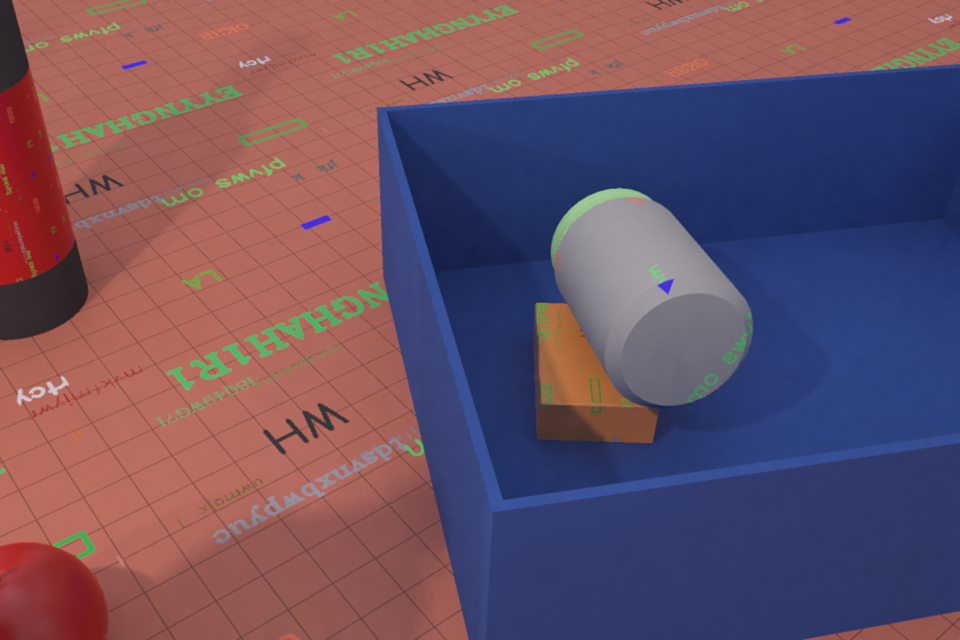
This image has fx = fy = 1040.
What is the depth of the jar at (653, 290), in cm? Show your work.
True size ≈ 7.2 cm
Opposite edges: (590, 345), (702, 249)
Size in pixels = √((702 - 590)² + (345 - 249)²) = 148 px
Distance = focal length · true size / size in pixels = 1040 · 7.2 / 148 = 50.6 cm
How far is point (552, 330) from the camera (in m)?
0.580
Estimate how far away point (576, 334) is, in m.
0.578
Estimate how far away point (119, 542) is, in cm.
49.7
